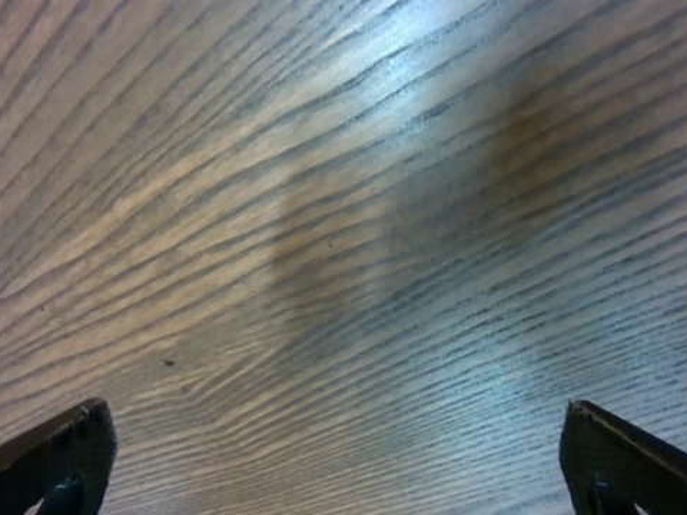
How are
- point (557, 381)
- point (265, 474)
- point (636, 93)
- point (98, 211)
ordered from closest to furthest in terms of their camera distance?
point (636, 93)
point (557, 381)
point (98, 211)
point (265, 474)

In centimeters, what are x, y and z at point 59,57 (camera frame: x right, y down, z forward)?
(-9.3, -6.5, 14.8)

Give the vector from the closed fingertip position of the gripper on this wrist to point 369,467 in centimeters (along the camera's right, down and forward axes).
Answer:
(1.2, 4.7, 8.4)

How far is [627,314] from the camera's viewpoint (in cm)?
13.3

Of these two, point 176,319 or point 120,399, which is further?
point 120,399

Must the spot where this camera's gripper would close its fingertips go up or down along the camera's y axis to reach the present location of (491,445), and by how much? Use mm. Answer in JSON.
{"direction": "down", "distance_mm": 31}

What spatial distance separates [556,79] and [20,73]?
0.17 m

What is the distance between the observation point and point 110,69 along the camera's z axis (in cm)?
14.5

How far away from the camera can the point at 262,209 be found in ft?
0.49

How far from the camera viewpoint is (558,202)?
0.417 ft

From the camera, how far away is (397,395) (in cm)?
16.4

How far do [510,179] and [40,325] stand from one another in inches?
7.70

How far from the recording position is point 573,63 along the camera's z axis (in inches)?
4.50

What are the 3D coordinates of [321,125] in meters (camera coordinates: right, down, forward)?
(-0.007, -0.039, 0.135)

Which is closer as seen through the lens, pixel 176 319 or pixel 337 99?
pixel 337 99

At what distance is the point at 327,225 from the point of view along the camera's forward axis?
14.7cm

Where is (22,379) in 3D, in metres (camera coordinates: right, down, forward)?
(-0.150, 0.057, 0.213)

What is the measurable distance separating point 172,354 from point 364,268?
0.293 ft

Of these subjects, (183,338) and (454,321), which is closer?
(454,321)

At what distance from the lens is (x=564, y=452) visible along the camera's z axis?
9.5 centimetres

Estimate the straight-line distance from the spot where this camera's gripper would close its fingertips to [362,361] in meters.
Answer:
0.07

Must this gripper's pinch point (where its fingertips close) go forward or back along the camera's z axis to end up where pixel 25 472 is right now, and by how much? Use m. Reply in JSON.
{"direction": "back", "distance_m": 0.027}

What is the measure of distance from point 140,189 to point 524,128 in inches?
4.87

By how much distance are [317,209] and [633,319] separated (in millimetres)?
98

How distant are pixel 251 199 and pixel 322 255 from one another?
0.03 meters

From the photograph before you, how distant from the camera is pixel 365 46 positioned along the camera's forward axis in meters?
0.12

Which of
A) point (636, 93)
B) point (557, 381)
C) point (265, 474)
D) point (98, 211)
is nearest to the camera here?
point (636, 93)
